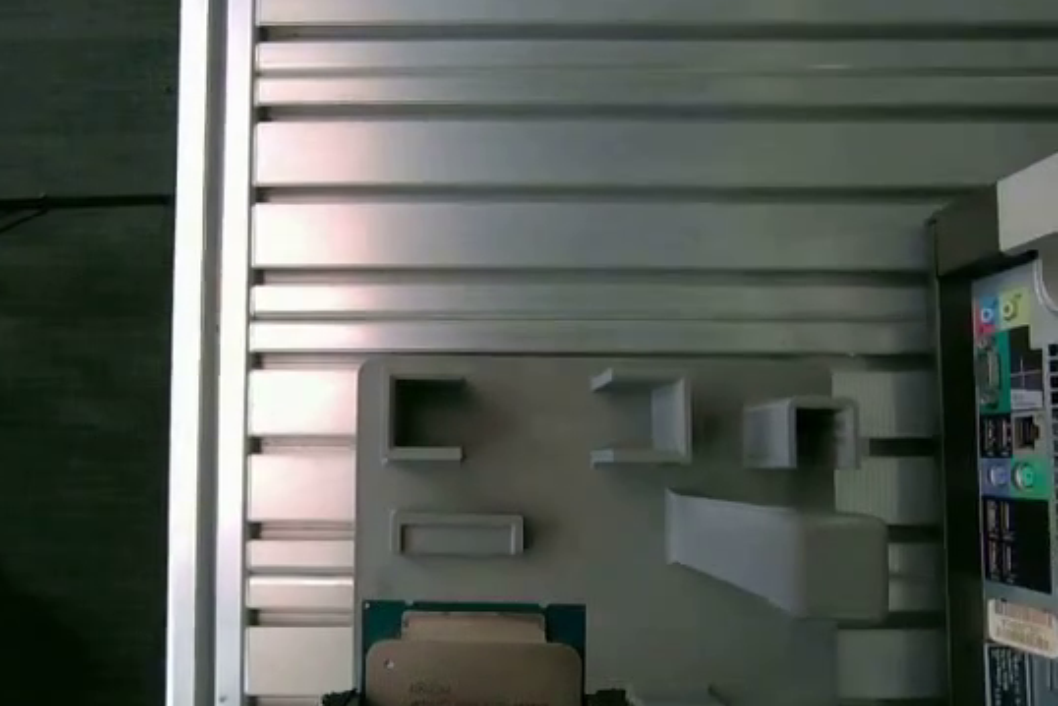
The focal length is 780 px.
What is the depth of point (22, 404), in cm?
121.8
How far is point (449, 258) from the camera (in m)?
0.368
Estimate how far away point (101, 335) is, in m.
1.224
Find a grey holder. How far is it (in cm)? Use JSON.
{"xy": [807, 431], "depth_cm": 33.6}
